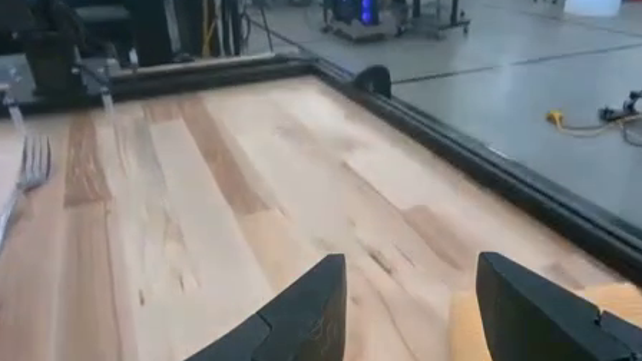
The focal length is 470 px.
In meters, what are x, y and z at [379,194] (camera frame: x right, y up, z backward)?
(0.055, -0.013, -0.434)

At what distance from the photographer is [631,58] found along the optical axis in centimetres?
402.0

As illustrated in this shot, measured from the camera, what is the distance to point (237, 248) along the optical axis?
369 millimetres

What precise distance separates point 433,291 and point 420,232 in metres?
0.070

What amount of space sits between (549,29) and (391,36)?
1821mm

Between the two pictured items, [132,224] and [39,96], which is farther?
[39,96]

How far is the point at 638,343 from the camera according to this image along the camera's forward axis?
0.059 metres

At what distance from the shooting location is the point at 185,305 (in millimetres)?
315

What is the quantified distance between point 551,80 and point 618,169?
149.9cm

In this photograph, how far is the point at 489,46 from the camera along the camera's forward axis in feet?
14.535

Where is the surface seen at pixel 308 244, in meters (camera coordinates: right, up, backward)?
(-0.009, -0.050, -0.368)

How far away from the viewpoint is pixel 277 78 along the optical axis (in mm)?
775

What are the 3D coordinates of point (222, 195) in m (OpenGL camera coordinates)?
(-0.090, -0.014, -0.444)

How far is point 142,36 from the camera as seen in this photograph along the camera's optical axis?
3.511 ft

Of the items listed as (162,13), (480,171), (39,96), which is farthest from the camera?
(162,13)

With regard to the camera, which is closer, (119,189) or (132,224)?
(132,224)

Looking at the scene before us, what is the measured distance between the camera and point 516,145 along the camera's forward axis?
256.5cm

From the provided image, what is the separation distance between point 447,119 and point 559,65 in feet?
5.668

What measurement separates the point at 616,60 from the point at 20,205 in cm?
473.1

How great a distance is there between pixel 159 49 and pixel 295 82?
1.606ft

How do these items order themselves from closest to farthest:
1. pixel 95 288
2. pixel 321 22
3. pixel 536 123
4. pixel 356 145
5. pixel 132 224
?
pixel 95 288 → pixel 132 224 → pixel 356 145 → pixel 536 123 → pixel 321 22

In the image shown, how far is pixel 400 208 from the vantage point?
41.0 cm

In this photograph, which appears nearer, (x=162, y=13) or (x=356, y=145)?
(x=356, y=145)
